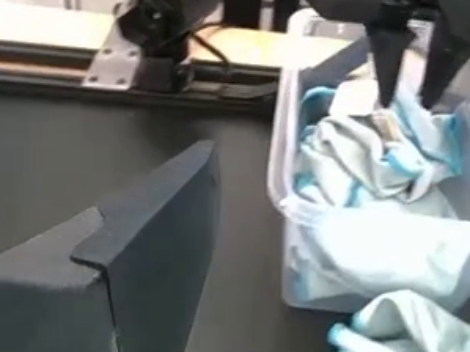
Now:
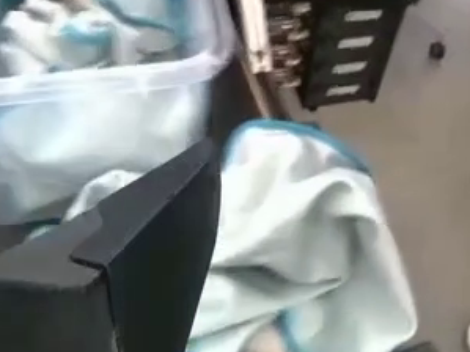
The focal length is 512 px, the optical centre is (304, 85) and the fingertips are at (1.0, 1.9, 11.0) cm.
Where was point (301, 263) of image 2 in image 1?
out of view
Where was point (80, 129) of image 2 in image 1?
[379, 244]
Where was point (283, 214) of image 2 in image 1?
out of view
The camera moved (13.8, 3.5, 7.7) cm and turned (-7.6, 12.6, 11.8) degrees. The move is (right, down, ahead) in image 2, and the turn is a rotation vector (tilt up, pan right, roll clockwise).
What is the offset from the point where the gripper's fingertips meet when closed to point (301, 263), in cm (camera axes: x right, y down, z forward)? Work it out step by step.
In image 1: out of view, so can't triangulate
Depth by eye ≈ 28.0 cm
Right of the camera = (x − centre x) × depth / focal length = (301 − 304) × 28.0 / 512 = -0.2 cm
Down from the camera = (y − centre y) × depth / focal length = (263 − 85) × 28.0 / 512 = 9.7 cm
From the fingertips = (right, down, depth) − fingertips = (-0.2, 9.7, 28.0) − (1.0, 1.9, 11.0) = (-1.2, 7.8, 17.0) cm
Between the fingers? no
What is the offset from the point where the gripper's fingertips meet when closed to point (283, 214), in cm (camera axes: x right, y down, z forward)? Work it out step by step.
In image 1: out of view, so can't triangulate
Depth by eye ≈ 26.3 cm
Right of the camera = (x − centre x) × depth / focal length = (283 − 304) × 26.3 / 512 = -1.1 cm
Down from the camera = (y − centre y) × depth / focal length = (214 − 85) × 26.3 / 512 = 6.6 cm
From the fingertips = (right, down, depth) − fingertips = (-1.1, 6.6, 26.3) − (1.0, 1.9, 11.0) = (-2.1, 4.7, 15.3) cm
Between the fingers? no
